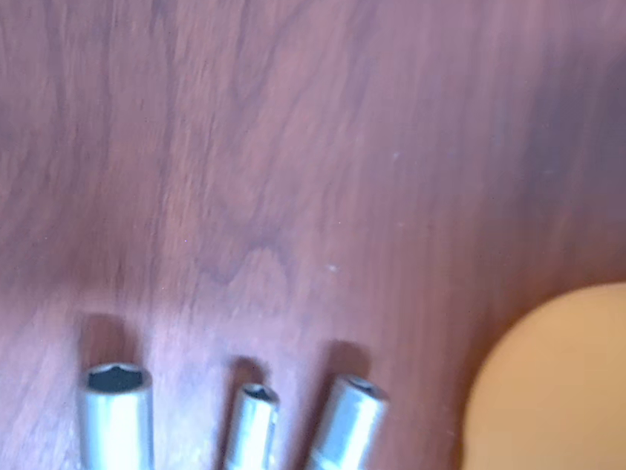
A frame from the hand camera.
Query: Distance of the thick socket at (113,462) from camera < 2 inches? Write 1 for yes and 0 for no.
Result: 0
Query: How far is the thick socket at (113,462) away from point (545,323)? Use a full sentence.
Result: The real-world distance between the thick socket at (113,462) and point (545,323) is approximately 4.9 inches.
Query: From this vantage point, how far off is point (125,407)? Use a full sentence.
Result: From the lens, point (125,407) is about 4.6 inches away.
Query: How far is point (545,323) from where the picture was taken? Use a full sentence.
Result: Seen from the camera, point (545,323) lies at a depth of 6.6 inches.
